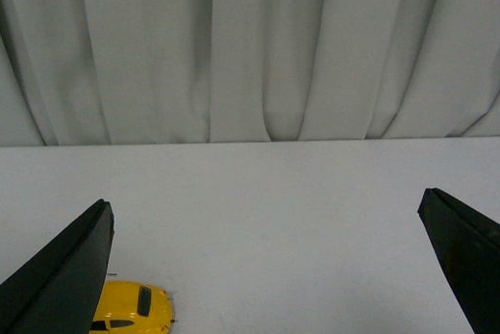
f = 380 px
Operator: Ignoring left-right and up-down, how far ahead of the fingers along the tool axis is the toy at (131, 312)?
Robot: 0.111m
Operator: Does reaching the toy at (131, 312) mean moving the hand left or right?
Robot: left
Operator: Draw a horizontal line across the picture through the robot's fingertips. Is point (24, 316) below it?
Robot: yes
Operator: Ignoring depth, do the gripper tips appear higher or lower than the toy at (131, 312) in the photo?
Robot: higher
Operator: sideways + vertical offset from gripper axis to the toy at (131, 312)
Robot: left by 0.080m, down by 0.221m
